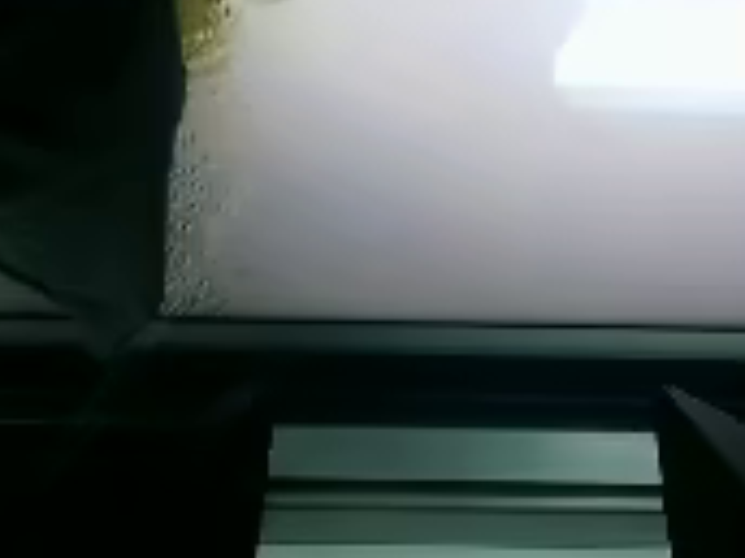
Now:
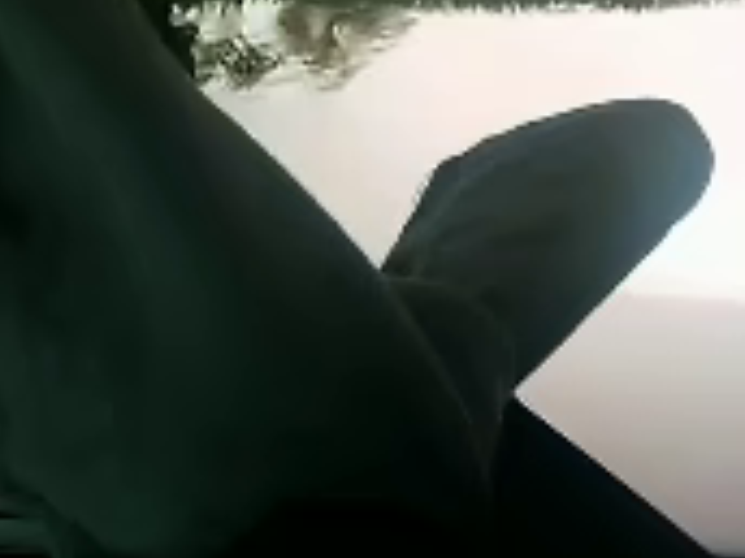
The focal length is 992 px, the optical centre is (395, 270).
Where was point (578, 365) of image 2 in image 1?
[489, 159]
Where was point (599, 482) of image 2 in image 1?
on the gripper
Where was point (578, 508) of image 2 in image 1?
on the gripper
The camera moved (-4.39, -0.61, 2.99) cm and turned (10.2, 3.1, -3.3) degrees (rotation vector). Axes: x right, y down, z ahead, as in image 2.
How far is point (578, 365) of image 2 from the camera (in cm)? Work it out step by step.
In image 1: (489, 159)
Lens distortion: small
With the camera's turn undone = (489, 159) rotated by (-10.2, -3.1, 3.3) degrees = (436, 340)
Disparity in x = 436 - 578 = -142 px
Pixels from centre = 436 - 395 = 41 px
Depth = (focal length × move right - pixels from centre × move ahead) / disparity = (992 × (-4.39) - 41 × 2.99) / (-142) = (-4354.88 - 122.59) / (-142) = -4477.47 / (-142) = 31.5 cm
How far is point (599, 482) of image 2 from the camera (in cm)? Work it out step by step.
In image 1: it moves with the camera, so can't triangulate
Depth ≈ 12.5 cm
